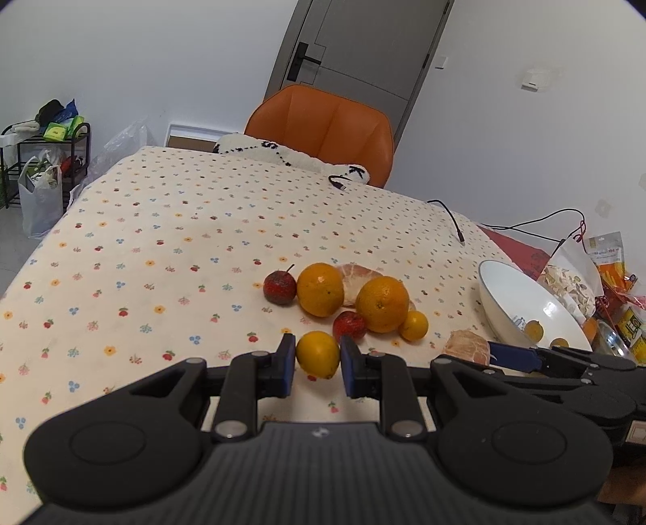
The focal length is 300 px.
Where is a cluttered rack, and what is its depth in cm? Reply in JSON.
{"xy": [75, 166], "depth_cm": 119.1}
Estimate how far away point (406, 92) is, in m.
1.591
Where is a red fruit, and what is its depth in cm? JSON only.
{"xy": [348, 323], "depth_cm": 20.5}
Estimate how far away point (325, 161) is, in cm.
94.6
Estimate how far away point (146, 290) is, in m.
0.188
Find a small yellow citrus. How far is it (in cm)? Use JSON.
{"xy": [317, 349], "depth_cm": 14.3}
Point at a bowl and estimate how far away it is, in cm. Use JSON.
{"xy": [512, 299], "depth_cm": 35.5}
